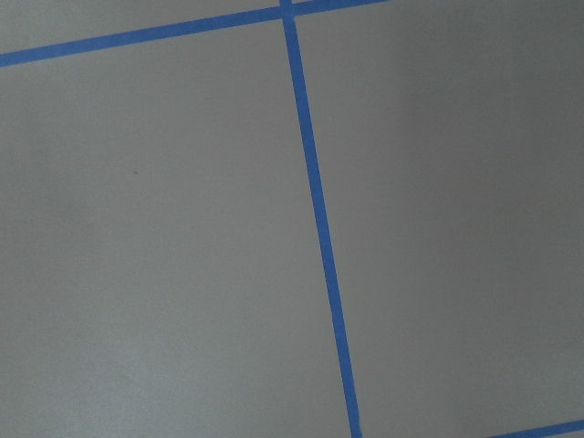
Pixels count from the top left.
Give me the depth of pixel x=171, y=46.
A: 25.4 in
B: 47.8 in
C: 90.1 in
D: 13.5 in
D
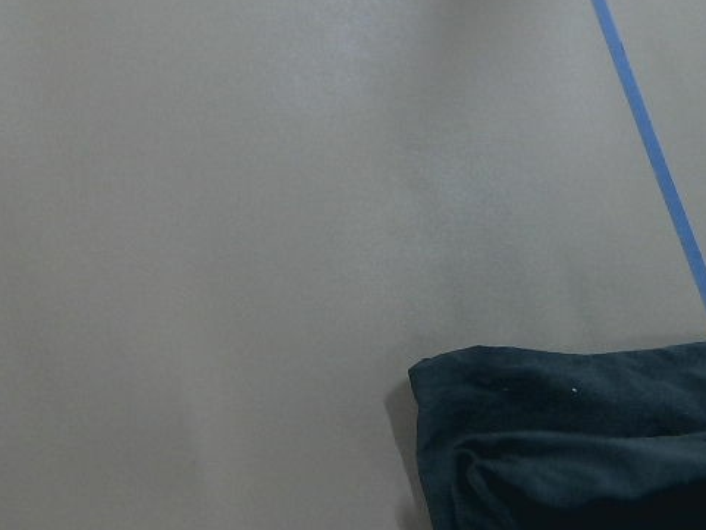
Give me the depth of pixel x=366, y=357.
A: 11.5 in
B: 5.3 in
A
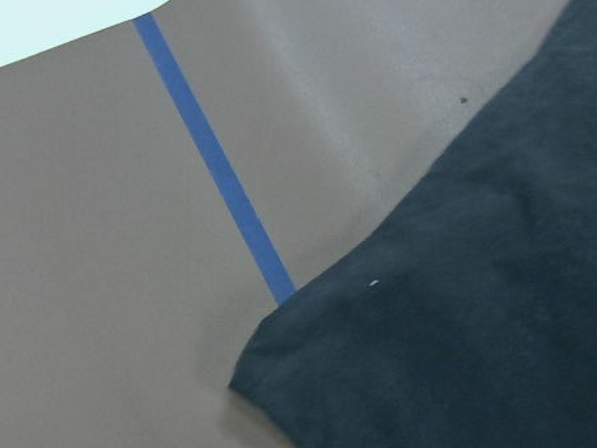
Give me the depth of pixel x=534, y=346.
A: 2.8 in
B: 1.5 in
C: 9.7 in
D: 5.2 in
C
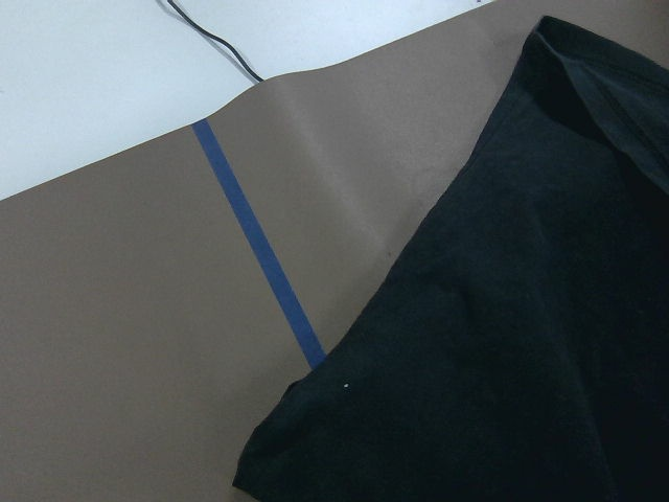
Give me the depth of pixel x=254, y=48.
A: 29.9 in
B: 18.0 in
B
